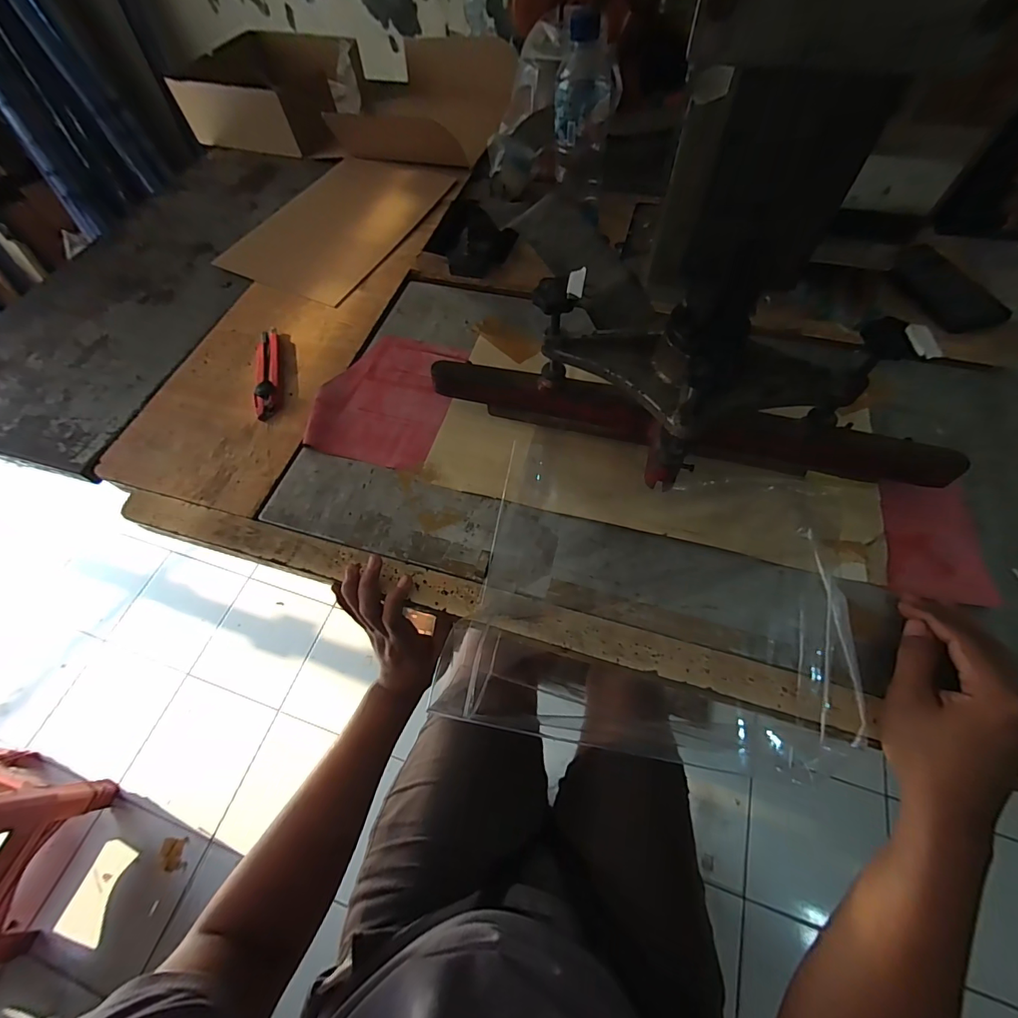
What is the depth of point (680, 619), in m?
0.380
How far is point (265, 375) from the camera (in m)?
0.532
